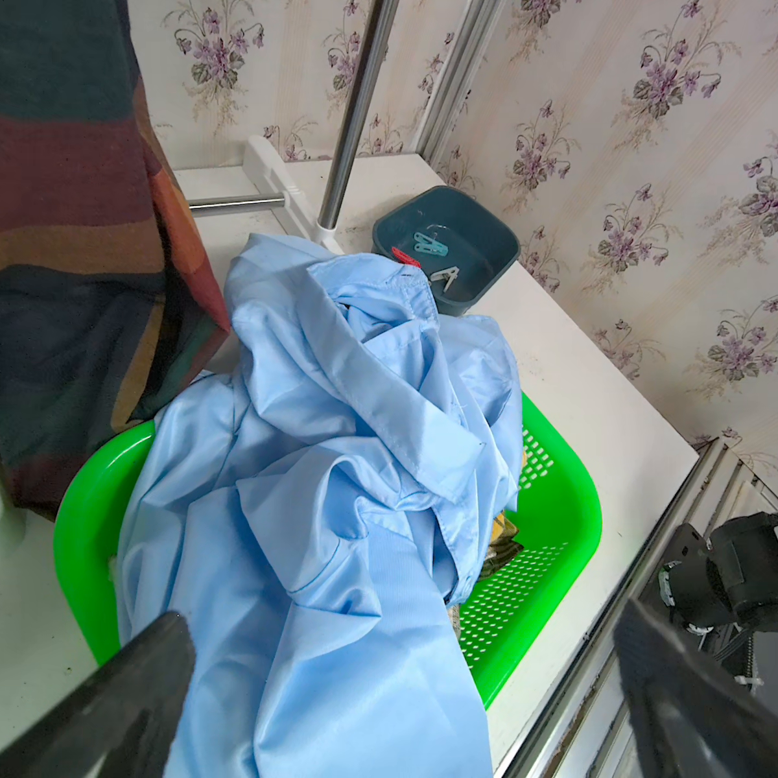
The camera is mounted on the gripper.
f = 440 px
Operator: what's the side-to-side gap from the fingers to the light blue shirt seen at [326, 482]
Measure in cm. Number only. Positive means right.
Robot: -4.0
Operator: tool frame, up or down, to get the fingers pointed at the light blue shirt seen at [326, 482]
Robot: down
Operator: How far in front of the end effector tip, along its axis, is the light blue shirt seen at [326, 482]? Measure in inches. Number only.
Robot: 4.3
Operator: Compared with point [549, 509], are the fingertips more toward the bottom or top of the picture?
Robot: bottom
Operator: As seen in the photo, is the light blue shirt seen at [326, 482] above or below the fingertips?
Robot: above
